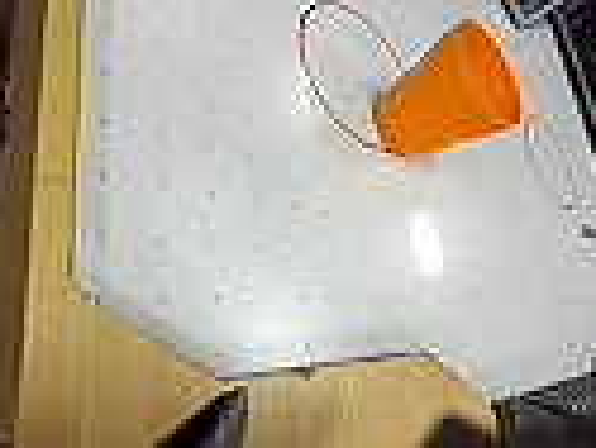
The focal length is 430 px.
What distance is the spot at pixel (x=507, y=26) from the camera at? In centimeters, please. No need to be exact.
Maybe 58 centimeters.
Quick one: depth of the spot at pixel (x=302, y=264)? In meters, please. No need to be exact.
I'd say 0.24 meters.
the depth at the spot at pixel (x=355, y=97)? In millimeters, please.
Roughly 314 millimeters from the viewpoint.
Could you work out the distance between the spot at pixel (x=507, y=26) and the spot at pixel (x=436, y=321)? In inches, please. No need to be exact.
Just about 19 inches.
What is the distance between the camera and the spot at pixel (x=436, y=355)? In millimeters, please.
Estimated at 285 millimeters.
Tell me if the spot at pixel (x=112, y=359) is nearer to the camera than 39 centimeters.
yes
